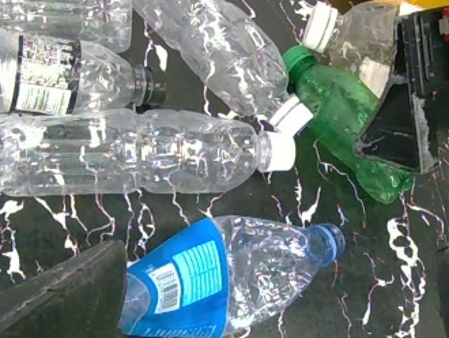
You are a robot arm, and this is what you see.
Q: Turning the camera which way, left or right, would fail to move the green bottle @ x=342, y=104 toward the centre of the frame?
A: Left
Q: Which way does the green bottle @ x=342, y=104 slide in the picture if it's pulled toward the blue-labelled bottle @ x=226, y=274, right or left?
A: Left
